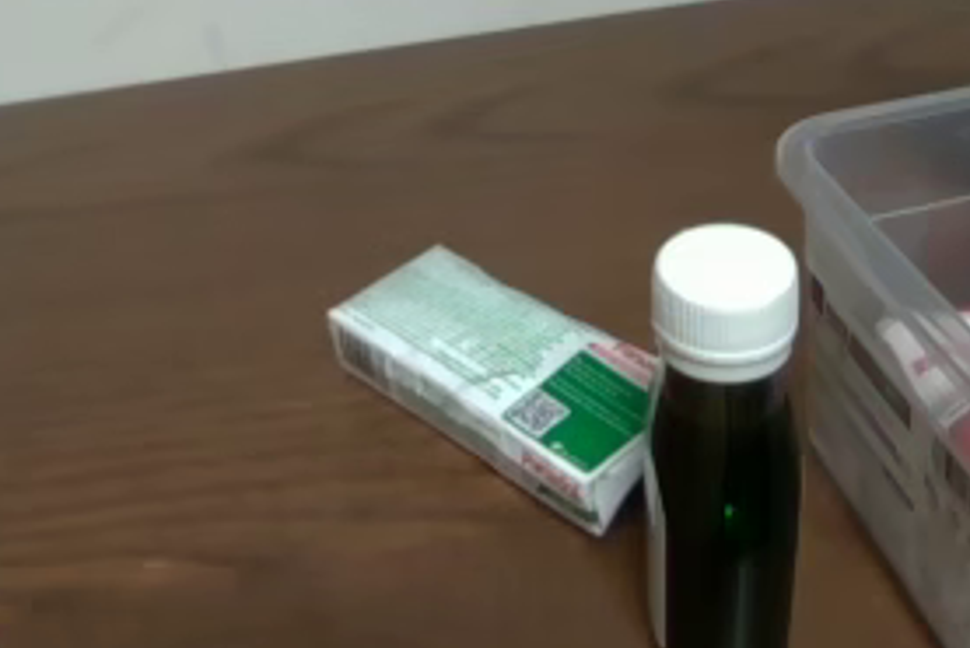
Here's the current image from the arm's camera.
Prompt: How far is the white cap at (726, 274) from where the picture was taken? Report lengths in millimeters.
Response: approx. 230 millimeters

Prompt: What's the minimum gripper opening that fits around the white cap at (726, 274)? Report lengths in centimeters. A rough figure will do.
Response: approx. 3 centimeters

